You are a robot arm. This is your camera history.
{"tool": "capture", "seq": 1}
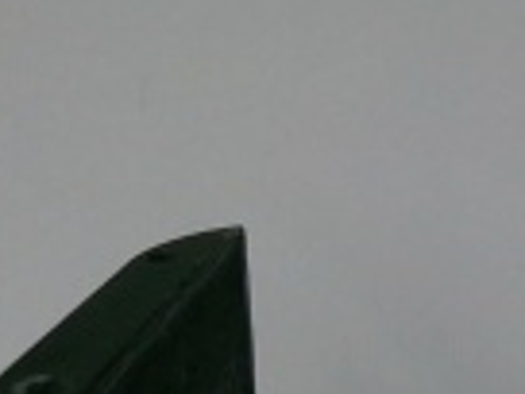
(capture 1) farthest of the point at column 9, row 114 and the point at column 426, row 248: The point at column 9, row 114
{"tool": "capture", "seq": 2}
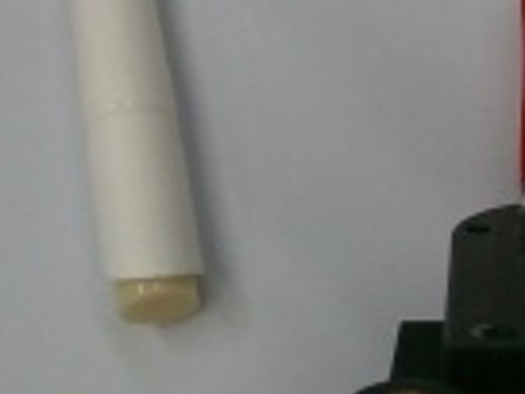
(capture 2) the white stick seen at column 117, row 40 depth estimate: 139 millimetres
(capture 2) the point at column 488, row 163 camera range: 122 millimetres
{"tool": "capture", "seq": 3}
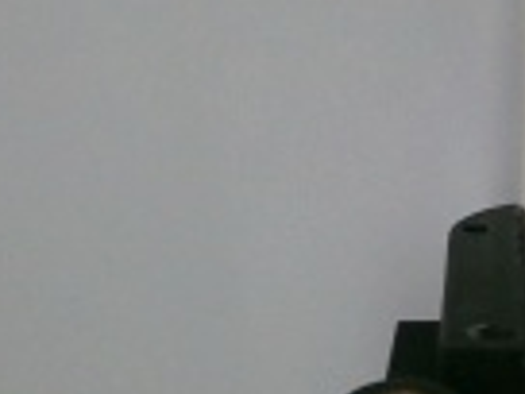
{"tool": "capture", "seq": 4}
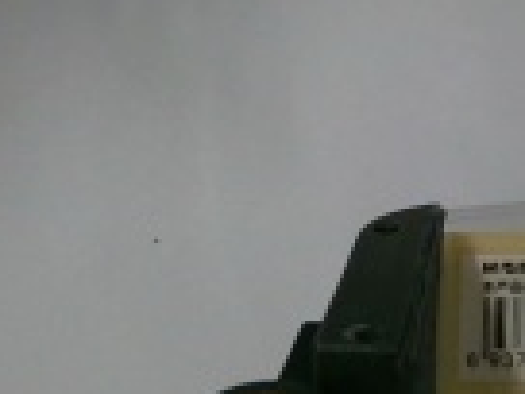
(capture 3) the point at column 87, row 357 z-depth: 137 millimetres
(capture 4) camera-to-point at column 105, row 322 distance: 163 millimetres
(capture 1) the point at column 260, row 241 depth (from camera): 244 millimetres
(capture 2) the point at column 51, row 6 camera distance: 157 millimetres
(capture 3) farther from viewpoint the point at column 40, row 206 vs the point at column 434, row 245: The point at column 40, row 206
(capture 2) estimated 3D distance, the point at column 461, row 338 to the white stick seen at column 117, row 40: 88 millimetres
